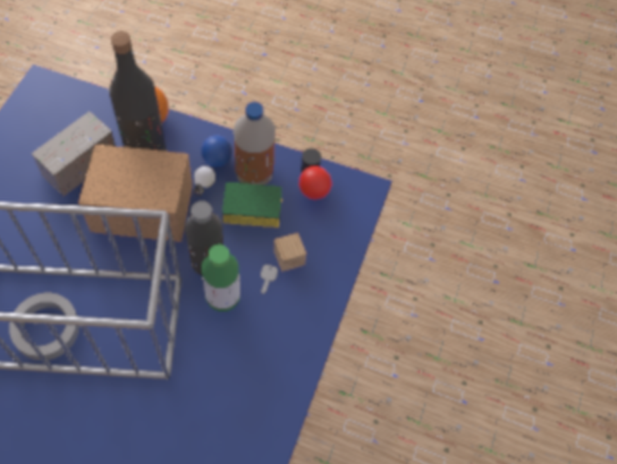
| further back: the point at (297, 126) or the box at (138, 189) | The point at (297, 126) |
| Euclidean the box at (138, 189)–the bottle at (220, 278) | 220 millimeters |
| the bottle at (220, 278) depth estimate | 1073 millimeters |
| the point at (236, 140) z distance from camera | 1193 millimeters |
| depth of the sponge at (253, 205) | 1231 millimeters |
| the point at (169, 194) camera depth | 1159 millimeters |
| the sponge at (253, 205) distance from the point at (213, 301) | 189 millimeters |
